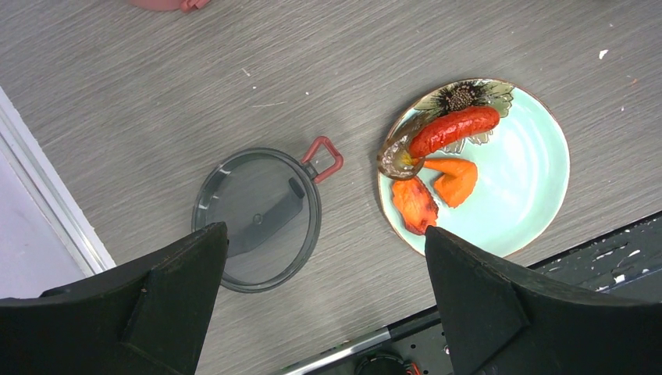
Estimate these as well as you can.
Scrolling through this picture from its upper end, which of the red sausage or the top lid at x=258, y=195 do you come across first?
The red sausage

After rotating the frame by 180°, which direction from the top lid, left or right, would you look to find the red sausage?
Left

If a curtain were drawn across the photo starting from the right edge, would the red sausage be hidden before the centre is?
Yes

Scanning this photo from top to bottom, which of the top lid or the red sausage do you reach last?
The top lid

